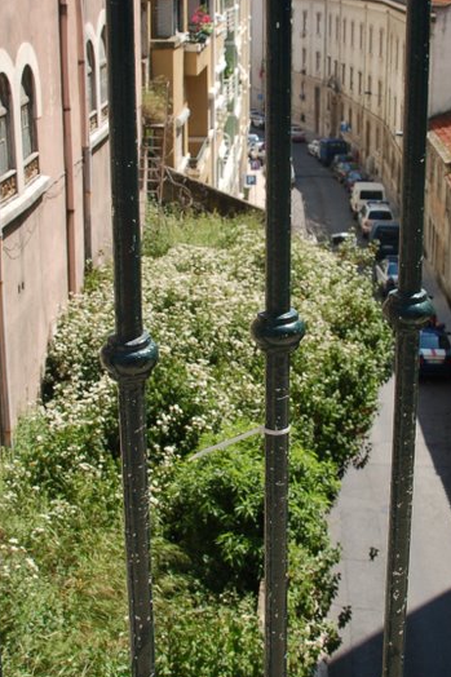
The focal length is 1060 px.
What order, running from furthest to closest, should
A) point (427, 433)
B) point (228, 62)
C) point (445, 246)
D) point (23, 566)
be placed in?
point (228, 62) > point (445, 246) > point (427, 433) > point (23, 566)

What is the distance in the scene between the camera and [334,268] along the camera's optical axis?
48.5ft

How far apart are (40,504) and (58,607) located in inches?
80.7

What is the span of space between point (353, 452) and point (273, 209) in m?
10.7

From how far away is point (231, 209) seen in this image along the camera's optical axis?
20.4 meters

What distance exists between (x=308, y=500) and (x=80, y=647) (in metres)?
3.05

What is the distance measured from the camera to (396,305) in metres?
1.94

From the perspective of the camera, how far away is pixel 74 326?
13.6 meters

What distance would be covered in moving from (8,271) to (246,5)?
3391cm

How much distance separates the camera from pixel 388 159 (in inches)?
1468

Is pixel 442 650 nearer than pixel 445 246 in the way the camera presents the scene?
Yes

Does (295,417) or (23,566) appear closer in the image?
(23,566)

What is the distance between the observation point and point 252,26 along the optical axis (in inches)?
2317

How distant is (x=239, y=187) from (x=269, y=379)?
123ft

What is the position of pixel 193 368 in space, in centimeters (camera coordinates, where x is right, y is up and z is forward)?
(-35, -32, 1166)

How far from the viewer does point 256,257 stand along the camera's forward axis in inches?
610

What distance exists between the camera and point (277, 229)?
71.7 inches

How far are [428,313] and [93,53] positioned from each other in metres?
14.3

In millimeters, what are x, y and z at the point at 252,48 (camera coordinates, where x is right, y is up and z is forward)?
(1602, 17445, 62362)

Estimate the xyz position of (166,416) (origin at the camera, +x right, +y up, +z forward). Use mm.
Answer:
(-611, -799, 11130)

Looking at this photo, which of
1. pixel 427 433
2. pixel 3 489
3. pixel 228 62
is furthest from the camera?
pixel 228 62

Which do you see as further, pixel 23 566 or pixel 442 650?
pixel 442 650

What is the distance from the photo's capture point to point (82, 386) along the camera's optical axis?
12462mm
